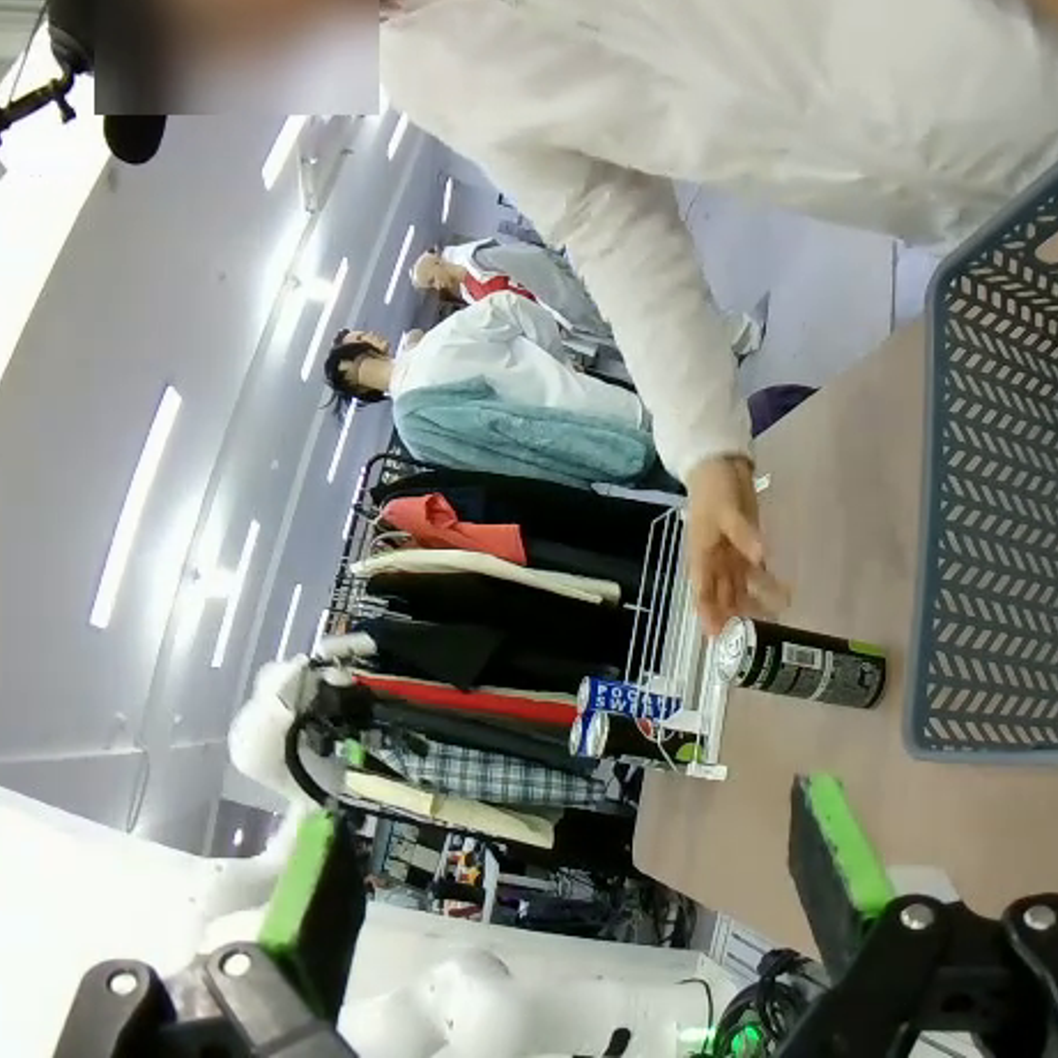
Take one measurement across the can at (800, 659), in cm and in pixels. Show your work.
True size ~ 5.2 cm
Opposite edges: (794, 695), (806, 632)
Size in the image = sqrt((806 - 794)**2 + (695 - 632)**2) = 64 px
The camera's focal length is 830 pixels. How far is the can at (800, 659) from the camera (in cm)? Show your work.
Distance from the camera = focal length * true size / size in the image = 830 * 5.2 / 64 = 67.4 cm
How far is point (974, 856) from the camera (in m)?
0.49
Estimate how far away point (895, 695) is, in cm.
64.4
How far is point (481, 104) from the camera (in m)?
0.59
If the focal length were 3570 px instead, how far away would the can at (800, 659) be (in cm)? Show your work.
Distance from the camera = focal length * true size / size in the image = 3570 * 5.2 / 64 = 290.1 cm
